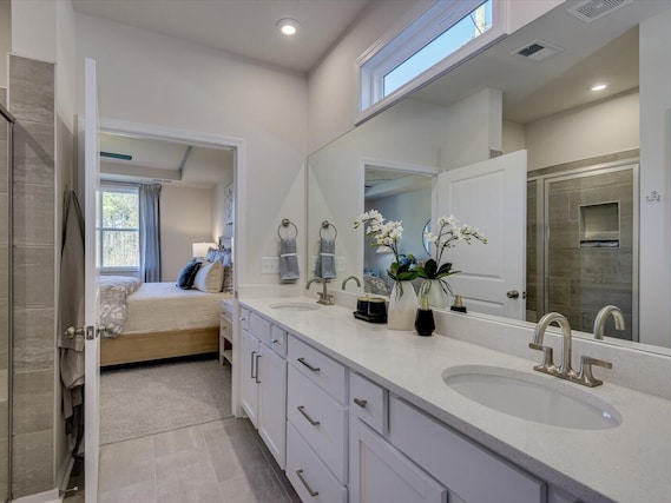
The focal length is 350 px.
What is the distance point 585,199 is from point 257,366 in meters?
1.79

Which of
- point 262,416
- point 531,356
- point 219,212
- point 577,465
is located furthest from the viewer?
point 219,212

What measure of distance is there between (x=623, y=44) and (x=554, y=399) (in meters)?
1.05

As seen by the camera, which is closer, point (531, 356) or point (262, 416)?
point (531, 356)

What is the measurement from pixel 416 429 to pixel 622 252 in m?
0.79

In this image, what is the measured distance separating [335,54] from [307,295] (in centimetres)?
177

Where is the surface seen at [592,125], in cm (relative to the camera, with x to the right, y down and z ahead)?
(80, -39, 112)

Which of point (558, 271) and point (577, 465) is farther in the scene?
point (558, 271)

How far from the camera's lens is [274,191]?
8.78 feet

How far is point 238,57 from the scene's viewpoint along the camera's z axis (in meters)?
2.52

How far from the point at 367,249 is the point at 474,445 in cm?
151

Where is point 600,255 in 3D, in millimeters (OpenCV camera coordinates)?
(808, 11, 1099)

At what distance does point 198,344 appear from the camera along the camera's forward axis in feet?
12.0

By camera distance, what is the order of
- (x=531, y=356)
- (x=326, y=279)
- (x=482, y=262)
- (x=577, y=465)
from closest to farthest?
(x=577, y=465)
(x=531, y=356)
(x=482, y=262)
(x=326, y=279)

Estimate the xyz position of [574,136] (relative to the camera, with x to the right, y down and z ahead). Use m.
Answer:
(0.77, -0.37, 1.15)

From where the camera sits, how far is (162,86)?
2.28 m

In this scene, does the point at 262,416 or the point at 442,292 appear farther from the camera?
the point at 262,416

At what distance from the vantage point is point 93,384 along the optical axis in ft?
4.89

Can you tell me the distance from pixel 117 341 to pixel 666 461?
3819 mm

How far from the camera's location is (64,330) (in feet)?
5.59

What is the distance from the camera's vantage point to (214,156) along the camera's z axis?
4.60m

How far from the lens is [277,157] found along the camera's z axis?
2691mm

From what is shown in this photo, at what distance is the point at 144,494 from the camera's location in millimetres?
1705
